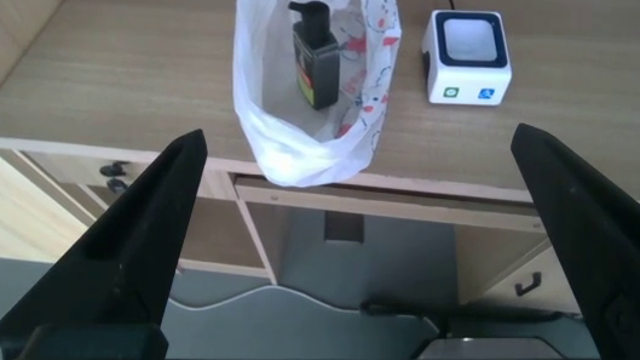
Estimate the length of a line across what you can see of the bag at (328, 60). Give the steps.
Actual size ≈ 19.5 cm
Endpoints: (232, 60), (396, 60)
Size in pixels = 396 - 232 = 164 px
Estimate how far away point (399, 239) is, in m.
1.19
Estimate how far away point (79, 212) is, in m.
0.76
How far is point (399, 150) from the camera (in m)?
0.49
